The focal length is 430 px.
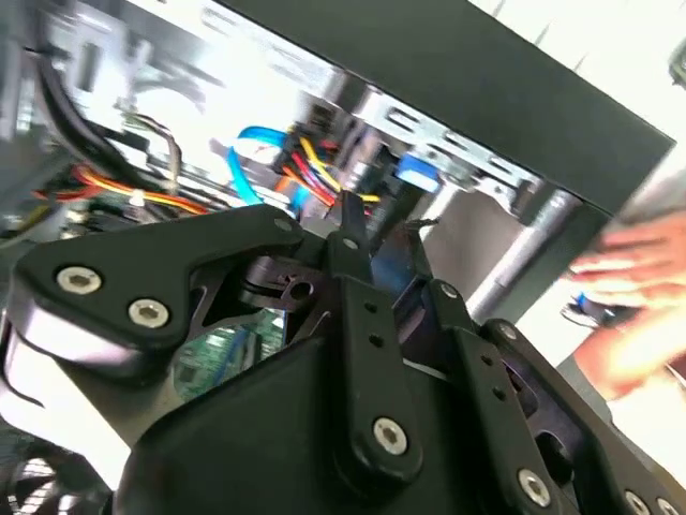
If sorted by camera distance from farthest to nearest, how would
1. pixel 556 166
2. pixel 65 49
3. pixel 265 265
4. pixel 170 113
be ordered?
pixel 170 113 > pixel 65 49 > pixel 556 166 > pixel 265 265

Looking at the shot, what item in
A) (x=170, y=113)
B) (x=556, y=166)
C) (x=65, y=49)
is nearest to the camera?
(x=556, y=166)

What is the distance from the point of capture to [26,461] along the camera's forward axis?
337 millimetres

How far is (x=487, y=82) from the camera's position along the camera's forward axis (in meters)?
0.146

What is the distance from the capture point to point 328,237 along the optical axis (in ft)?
0.384

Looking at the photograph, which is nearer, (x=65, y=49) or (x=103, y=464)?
(x=103, y=464)

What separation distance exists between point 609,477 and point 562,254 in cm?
12.7

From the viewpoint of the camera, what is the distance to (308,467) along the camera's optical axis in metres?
0.061

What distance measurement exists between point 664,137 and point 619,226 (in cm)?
26.3

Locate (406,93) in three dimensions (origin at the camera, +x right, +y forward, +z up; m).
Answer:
(0.022, 0.146, 0.055)

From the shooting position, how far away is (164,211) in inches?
10.30

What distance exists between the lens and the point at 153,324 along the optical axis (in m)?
0.066

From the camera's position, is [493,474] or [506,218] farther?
[506,218]

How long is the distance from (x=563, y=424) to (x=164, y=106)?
12.18 inches

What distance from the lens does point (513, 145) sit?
160 mm

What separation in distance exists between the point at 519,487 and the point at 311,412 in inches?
1.33

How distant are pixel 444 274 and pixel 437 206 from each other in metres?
0.100

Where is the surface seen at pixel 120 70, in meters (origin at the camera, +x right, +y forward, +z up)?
(-0.123, 0.234, 0.103)

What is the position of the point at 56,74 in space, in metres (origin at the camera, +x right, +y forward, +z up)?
(-0.116, 0.170, 0.073)

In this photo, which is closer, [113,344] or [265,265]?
[113,344]

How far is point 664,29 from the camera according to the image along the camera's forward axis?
1.015 ft

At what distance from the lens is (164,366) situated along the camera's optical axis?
0.069m

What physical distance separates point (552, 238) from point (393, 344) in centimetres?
13.4
